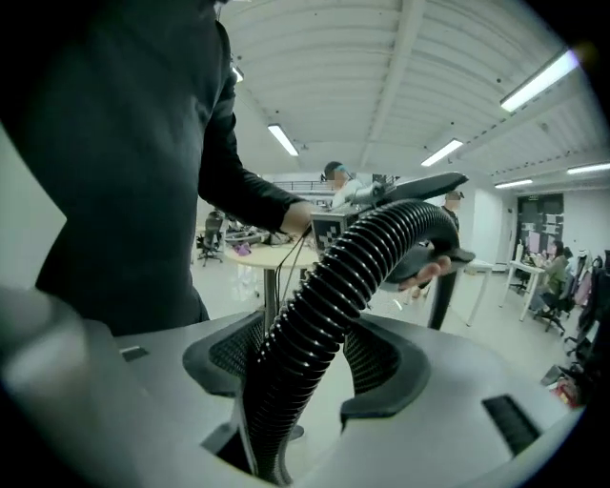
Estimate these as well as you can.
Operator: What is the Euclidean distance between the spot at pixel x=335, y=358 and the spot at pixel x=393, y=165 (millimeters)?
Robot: 4716
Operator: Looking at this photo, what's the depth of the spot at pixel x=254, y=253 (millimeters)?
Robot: 1130
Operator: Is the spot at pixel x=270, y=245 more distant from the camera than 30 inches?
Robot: yes
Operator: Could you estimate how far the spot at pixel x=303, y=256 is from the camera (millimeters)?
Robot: 1097
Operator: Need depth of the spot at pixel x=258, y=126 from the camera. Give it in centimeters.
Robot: 241
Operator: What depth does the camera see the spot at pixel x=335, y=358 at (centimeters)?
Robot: 95
